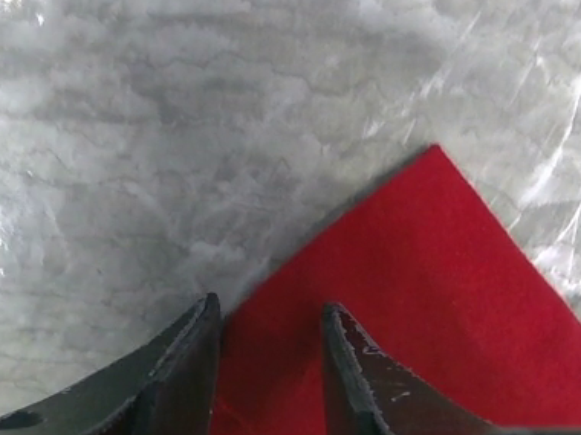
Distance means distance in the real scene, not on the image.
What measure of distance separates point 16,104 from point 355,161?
0.079 metres

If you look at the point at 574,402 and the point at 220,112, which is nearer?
the point at 220,112

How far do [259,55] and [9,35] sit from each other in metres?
0.052

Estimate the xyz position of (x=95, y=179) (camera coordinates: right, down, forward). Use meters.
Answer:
(-0.044, -0.009, 0.135)

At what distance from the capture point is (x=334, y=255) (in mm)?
156

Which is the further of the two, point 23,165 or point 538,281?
point 538,281

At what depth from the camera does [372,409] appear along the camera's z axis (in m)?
0.080

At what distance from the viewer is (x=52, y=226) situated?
135 millimetres

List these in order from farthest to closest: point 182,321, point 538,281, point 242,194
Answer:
point 538,281 > point 242,194 > point 182,321

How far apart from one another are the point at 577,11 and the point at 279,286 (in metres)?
0.107

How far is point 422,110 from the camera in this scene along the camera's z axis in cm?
15.4

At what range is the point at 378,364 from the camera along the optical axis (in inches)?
3.94

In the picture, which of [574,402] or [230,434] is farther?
[574,402]

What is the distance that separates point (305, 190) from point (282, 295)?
28 mm

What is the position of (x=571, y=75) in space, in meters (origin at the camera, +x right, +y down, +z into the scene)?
(0.077, -0.039, 0.164)

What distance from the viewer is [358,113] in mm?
149

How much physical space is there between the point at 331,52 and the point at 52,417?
0.335 feet

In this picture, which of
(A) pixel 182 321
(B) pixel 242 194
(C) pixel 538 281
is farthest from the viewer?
(C) pixel 538 281

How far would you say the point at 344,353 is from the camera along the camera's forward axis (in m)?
0.106

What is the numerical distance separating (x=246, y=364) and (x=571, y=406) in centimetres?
10.5

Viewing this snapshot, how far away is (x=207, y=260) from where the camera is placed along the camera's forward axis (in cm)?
14.8

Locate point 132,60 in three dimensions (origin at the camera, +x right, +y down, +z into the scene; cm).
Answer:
(-3.4, -3.4, 13.1)

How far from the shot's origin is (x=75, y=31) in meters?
0.126
